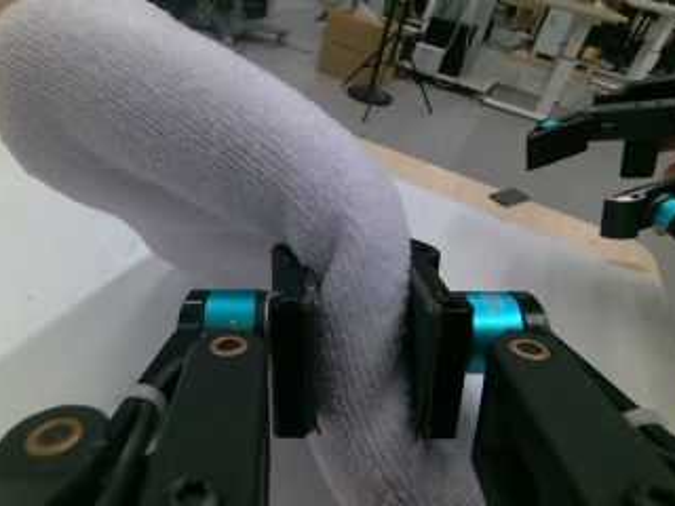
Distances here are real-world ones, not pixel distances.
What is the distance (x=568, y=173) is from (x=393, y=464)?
8.464ft

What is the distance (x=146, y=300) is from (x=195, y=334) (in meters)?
0.16

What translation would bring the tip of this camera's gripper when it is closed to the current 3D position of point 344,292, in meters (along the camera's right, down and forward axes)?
(-0.001, 0.001, -0.028)

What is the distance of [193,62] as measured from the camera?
0.275 feet

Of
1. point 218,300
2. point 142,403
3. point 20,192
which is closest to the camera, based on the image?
point 142,403

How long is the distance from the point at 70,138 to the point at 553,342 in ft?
0.31

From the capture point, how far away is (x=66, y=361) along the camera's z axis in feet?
0.60

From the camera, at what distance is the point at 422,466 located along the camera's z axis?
8.6 cm

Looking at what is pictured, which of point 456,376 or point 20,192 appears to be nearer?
point 456,376

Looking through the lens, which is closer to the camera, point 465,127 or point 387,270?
point 387,270

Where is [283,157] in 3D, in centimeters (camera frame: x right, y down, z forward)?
(-1.0, -1.8, 8.6)

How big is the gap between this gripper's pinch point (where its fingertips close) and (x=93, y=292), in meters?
0.16

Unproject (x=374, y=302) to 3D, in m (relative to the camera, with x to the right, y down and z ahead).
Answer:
(0.007, 0.009, 0.086)

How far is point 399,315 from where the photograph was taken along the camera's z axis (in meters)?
0.09

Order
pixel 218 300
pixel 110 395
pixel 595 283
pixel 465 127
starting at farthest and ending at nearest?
pixel 465 127
pixel 595 283
pixel 110 395
pixel 218 300

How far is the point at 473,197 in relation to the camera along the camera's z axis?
1.439ft

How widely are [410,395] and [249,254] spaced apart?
0.172 ft

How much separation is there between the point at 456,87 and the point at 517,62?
1107mm

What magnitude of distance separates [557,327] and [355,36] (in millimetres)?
2727

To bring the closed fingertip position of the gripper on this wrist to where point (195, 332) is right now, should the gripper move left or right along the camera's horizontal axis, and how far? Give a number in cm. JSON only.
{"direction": "left", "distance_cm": 2.7}

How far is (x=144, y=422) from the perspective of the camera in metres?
0.06

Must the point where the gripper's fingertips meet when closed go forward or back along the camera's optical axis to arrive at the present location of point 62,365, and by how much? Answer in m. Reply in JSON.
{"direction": "forward", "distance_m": 0.067}

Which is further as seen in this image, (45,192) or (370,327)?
(45,192)

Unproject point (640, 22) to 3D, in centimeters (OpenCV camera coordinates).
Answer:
(248.9, -190.9, 393.1)

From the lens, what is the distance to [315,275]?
8.9 cm

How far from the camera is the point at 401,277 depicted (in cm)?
9.0

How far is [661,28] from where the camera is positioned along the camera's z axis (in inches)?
152.02
